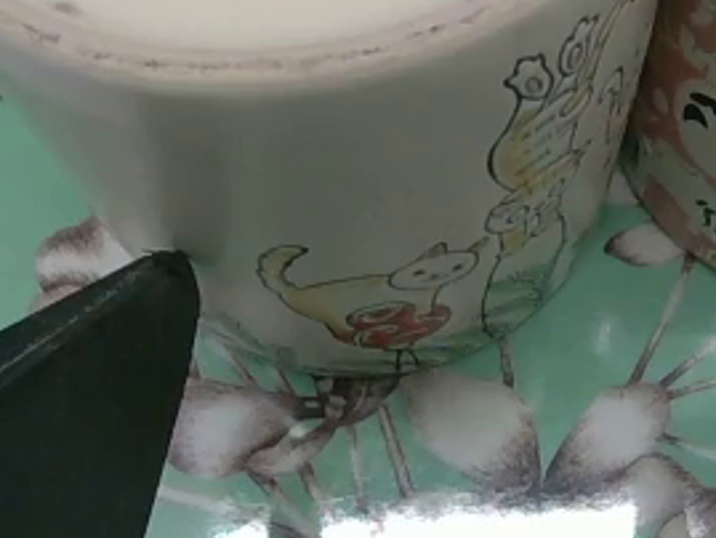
Compared with the point at (541, 502), is the point at (35, 347) closer to the camera? Reply YES or NO.
YES

I need to know if the point at (685, 344) is closer than 30 cm to the camera. Reply YES or NO.
YES

Looking at this photo, what's the depth of the point at (429, 145) in centimeters? A rough figure will do. Just the number.
12

So how far away from us is the point at (38, 99) in this picture in centimeters? A rough figure will do. Just the number.
12

the point at (517, 400) or the point at (243, 294) nearer to camera
point at (243, 294)

Find the distance between the point at (517, 400) and the point at (541, 502). Report lengths in centimeters. A rough figure will do. Just the number.
2

Estimate the distance that separates the point at (35, 347) and the point at (429, 145). Report lengths in centimeters. A rough figure will do. Just the number.
5

Distance from the point at (38, 99) to the point at (685, 344) in centimeters? A rough figure will do. Just the number.
13

